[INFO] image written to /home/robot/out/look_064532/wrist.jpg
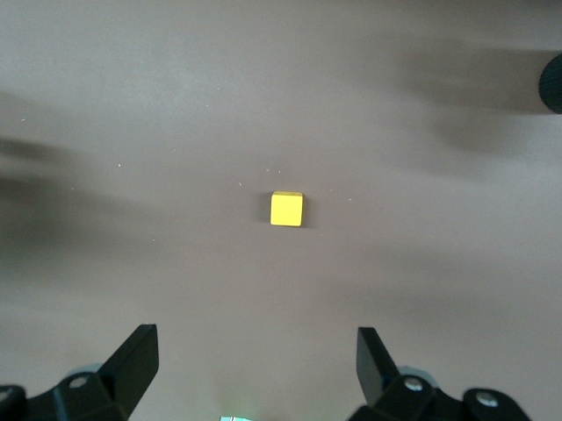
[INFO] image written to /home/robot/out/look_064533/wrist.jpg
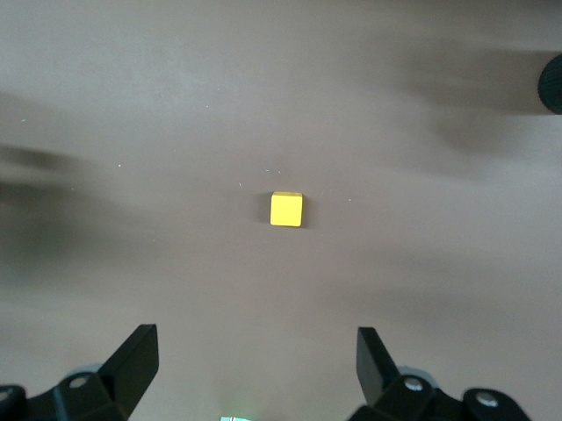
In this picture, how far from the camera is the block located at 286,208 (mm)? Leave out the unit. 550
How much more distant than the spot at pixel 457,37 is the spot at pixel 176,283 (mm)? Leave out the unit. 108
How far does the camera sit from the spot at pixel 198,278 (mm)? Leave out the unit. 637
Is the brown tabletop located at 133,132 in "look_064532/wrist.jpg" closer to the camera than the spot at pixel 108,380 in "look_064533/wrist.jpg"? No.
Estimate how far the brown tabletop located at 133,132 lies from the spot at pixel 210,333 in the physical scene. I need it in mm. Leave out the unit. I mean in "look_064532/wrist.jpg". 401
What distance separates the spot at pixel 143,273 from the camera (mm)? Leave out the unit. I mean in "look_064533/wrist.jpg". 642
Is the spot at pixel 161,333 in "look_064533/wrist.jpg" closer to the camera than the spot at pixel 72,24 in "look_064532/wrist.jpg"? No.
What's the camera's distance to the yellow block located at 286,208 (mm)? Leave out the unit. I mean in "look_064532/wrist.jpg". 549
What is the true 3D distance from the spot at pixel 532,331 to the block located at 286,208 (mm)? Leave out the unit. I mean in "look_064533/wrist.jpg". 509
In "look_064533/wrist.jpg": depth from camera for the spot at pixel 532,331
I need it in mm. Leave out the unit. 617
